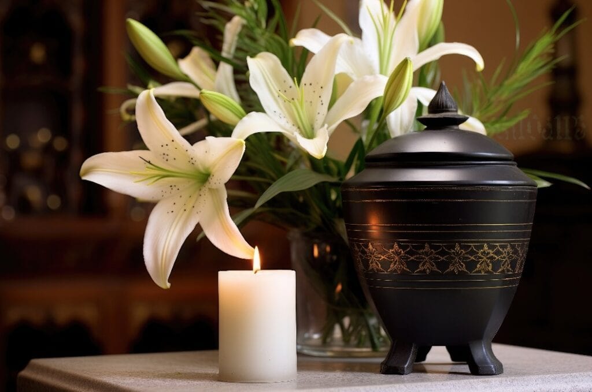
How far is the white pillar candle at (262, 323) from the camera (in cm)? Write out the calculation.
Endpoints: (256, 247), (257, 382)
Physical span ~ 12.3 cm
Apparent span = sqrt((257 - 256)**2 + (382 - 247)**2) = 135 px
Focal length ~ 1630 px
Distance = focal length * physical span / apparent span = 1630 * 12.3 / 135 = 148.5 cm
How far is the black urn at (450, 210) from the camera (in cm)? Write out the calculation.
Endpoints: (442, 82), (437, 346)
Physical span ~ 24.1 cm
Apparent span = sqrt((442 - 437)**2 + (346 - 82)**2) = 264 px
Distance = focal length * physical span / apparent span = 1630 * 24.1 / 264 = 148.8 cm
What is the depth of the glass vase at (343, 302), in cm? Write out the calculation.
Endpoints: (338, 236), (338, 357)
Physical span ~ 12.5 cm
Apparent span = 357 - 236 = 121 px
Distance = focal length * physical span / apparent span = 1630 * 12.5 / 121 = 168.4 cm
